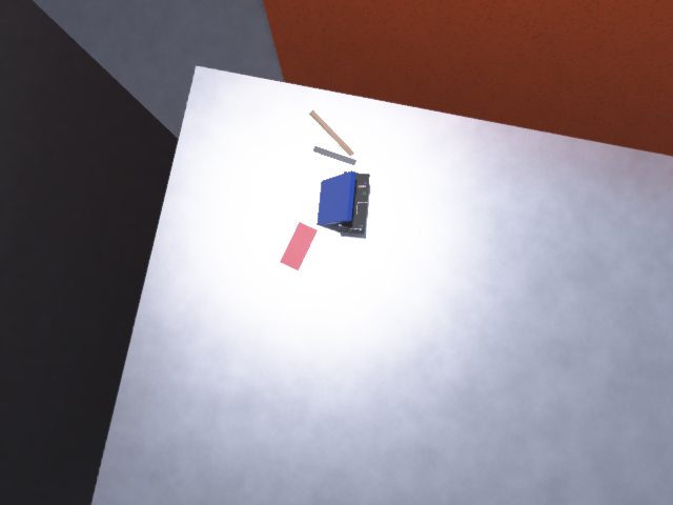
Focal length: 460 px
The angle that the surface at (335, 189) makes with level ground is 58°.
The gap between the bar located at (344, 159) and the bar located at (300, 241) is 11.7 cm.
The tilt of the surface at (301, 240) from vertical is 90°.
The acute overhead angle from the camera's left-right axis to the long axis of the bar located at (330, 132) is 47°.
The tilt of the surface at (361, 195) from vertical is 90°.
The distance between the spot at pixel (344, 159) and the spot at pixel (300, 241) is 15.2 cm.
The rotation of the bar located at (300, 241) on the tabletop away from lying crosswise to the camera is 65°.
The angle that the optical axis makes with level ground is 85°.
